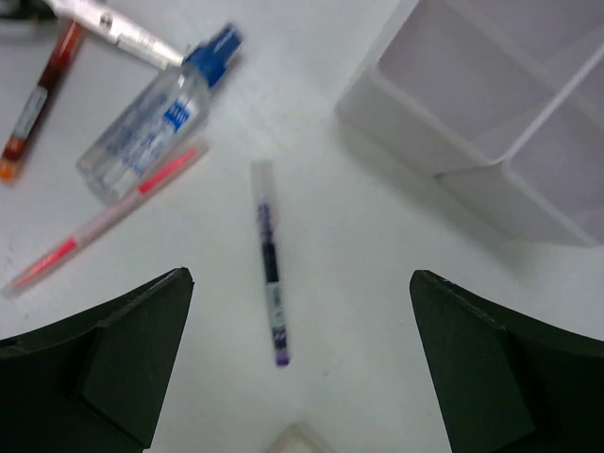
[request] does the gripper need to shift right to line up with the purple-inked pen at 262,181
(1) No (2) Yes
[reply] (1)
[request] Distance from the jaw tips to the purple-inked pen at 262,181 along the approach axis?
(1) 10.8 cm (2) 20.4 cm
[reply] (1)
